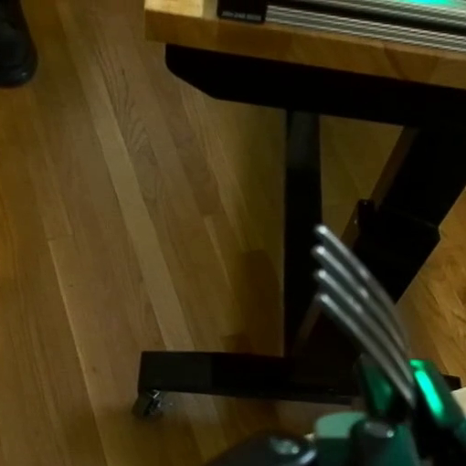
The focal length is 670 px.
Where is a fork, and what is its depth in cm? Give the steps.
Pixel: (359, 295)
Edge pixels: (347, 333), (388, 295)
Span in the image = √((388 - 347)² + (333 - 295)²) = 56 px
Real span ≈ 1.3 cm
Depth = focal length × real span / span in the image = 670 × 1.3 / 56 = 15.6 cm
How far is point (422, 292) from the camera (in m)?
1.52
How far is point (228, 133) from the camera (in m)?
1.64
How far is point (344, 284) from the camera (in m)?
0.15
